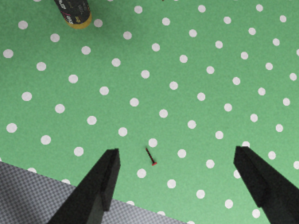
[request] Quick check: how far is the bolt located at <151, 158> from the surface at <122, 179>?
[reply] 6.0 centimetres.
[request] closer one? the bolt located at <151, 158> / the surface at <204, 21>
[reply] The bolt located at <151, 158>.
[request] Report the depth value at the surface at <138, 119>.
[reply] 35.7 centimetres.
